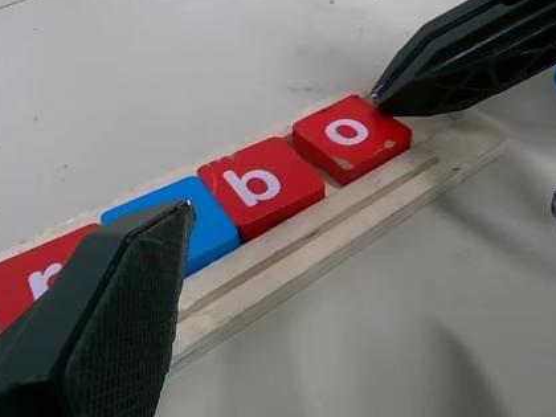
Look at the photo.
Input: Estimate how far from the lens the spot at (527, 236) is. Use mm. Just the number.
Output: 149
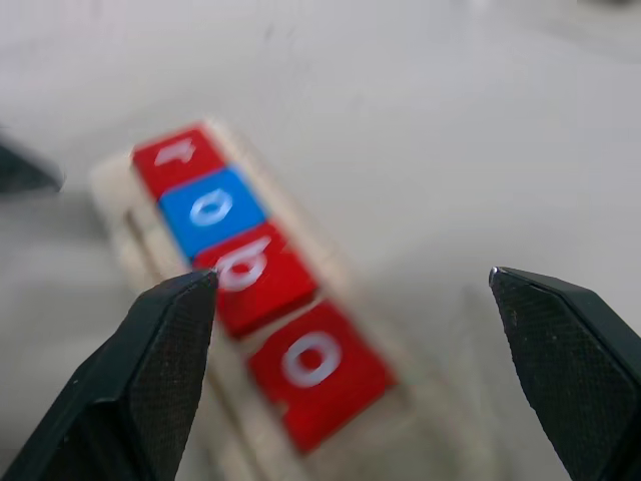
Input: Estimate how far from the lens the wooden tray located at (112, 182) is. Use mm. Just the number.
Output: 159
